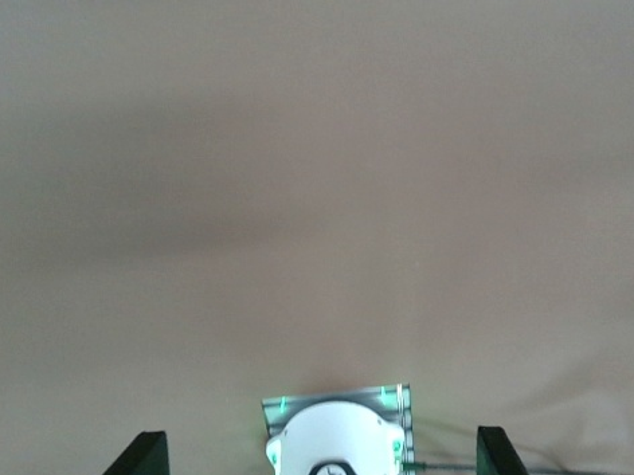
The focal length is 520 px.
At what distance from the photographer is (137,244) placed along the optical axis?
58.1 cm

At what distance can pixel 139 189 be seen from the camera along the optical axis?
0.552 metres

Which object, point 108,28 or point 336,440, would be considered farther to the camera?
point 336,440

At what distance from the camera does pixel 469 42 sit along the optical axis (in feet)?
1.582

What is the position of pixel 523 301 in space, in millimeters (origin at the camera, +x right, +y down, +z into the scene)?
(253, 78, 619)

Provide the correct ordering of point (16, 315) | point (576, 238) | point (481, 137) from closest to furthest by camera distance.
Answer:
point (481, 137) → point (576, 238) → point (16, 315)

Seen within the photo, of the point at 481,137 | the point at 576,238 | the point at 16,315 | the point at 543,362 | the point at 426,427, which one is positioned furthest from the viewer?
the point at 426,427

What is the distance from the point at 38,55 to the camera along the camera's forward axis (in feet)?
1.612

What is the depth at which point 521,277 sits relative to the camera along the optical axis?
1.976 ft

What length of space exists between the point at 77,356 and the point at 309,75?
0.439m

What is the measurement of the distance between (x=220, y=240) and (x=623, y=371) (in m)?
0.559

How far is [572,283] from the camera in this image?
0.607 meters

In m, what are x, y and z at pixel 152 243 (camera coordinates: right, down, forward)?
(-0.177, 0.007, 0.580)

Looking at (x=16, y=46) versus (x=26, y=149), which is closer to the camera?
(x=16, y=46)

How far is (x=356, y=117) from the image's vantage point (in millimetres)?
516

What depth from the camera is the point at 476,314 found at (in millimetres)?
627

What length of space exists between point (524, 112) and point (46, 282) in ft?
1.799

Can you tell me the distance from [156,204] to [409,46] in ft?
0.990

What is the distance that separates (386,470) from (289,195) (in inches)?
14.72

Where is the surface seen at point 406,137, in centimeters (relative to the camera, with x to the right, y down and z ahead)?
(9.2, -10.2, 52.5)

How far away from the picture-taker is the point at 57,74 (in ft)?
1.637

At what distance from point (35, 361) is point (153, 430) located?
0.172 metres

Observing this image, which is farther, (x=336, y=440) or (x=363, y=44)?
(x=336, y=440)
